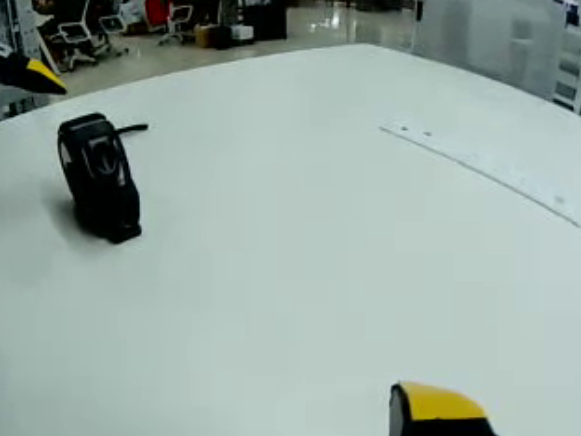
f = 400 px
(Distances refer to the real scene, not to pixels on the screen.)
I'd like to know the distance between pixel (321, 189) and pixel (211, 151). Reply in plain English.
Answer: I'd say 5.4 in.
Has pixel (211, 151) got more than 10 in of space between it and the camera?
Answer: yep
How far away does pixel (442, 142) sit from the point where this was shot? Reply in plain English.
Answer: About 19.8 in from the camera.
